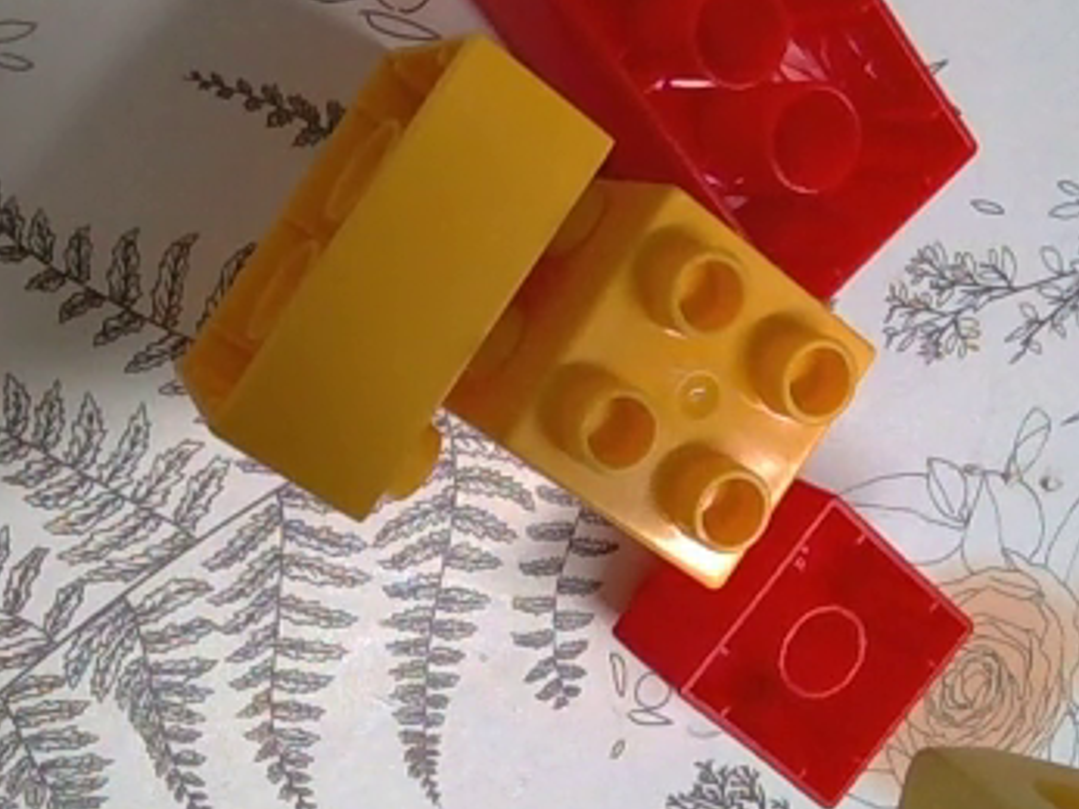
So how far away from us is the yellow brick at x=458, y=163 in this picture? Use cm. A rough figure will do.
12cm
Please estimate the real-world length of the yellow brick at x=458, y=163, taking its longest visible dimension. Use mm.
47mm
